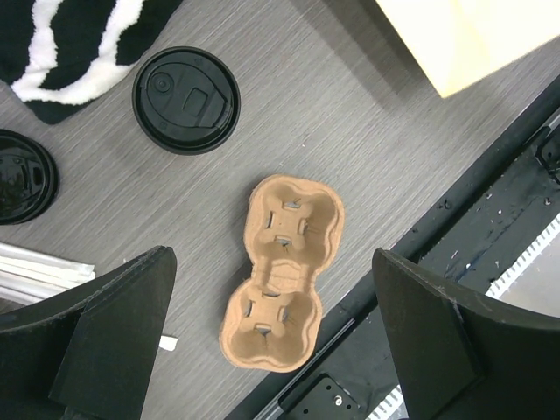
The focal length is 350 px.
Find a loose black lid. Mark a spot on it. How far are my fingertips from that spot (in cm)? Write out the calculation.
Where the fingertips would meet: pixel (273, 254), depth ≈ 14.9 cm
Loose black lid: pixel (22, 175), depth ≈ 32.9 cm
Forward = object depth - fingertip depth = 32.9 - 14.9 = 18.0 cm
Right of the fingertips ≈ -24.7 cm
Down from the fingertips ≈ -5.4 cm
Straight-line distance = √(forward² + right² + down²) = √(18.0² + (-24.7)² + (-5.4)²) = 31.0 cm
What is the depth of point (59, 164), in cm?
35.4
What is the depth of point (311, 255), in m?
0.393
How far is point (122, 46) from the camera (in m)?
0.334
